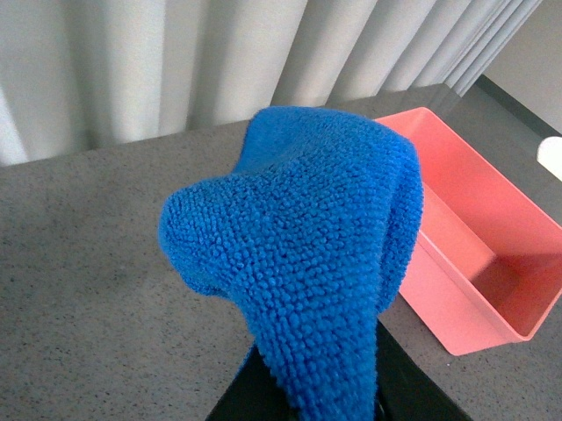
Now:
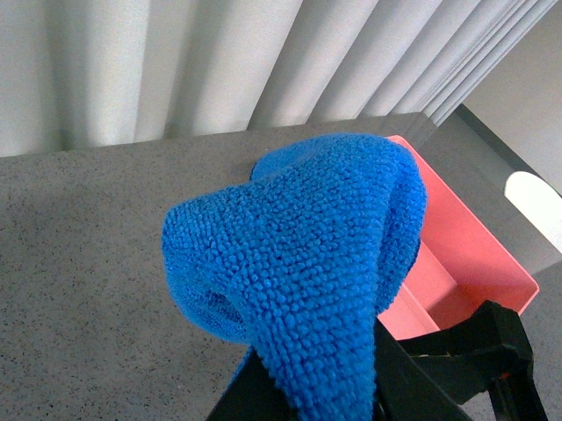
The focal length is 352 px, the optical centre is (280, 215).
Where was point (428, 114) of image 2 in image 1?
[449, 85]
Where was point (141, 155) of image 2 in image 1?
[167, 148]
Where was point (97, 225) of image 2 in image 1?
[131, 219]
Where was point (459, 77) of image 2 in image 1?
[482, 42]
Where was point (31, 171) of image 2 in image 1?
[64, 171]
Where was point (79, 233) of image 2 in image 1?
[115, 228]
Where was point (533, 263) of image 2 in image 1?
out of view
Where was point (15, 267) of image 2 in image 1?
[59, 265]
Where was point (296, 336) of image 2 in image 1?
on the gripper
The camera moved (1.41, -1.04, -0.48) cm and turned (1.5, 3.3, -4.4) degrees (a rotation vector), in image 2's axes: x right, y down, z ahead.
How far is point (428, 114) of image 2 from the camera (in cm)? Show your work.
Same point in image 1: (449, 85)
Lens distortion: small
With the camera's turn undone = (449, 85) rotated by (-1.5, -3.3, 4.4) degrees = (432, 111)
Disparity in x = 432 − 428 = 4 px, too small to triangulate
Estimated depth ≈ 104.9 cm
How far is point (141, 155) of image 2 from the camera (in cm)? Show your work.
Same point in image 1: (167, 148)
Lens distortion: small
With the camera's turn undone = (167, 148) rotated by (-1.5, -3.3, 4.4) degrees = (150, 147)
Disparity in x = 150 − 141 = 9 px, too small to triangulate
Estimated depth ≈ 50.3 cm
